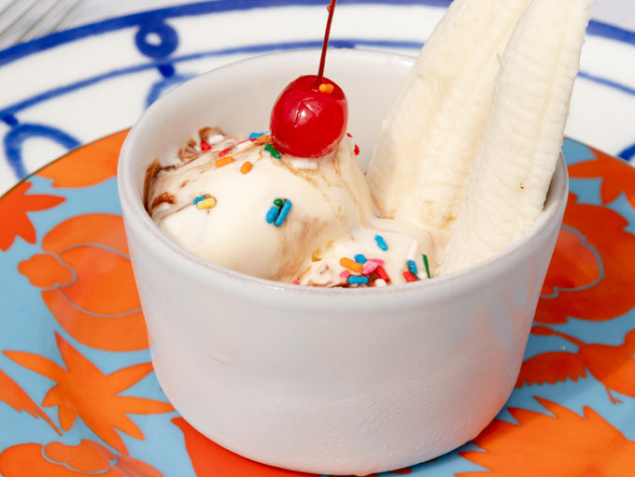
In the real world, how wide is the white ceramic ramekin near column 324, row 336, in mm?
Close to 92mm.
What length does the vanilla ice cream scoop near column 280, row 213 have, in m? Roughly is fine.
It comes to about 0.06m.
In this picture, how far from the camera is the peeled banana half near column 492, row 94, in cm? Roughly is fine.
I'd say 38cm.
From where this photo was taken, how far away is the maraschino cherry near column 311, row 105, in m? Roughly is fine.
0.37m, roughly.
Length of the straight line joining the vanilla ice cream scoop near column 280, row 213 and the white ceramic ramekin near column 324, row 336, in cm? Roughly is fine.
Around 4cm, point to point.
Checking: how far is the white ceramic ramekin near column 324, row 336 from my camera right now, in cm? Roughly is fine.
Maybe 34cm.
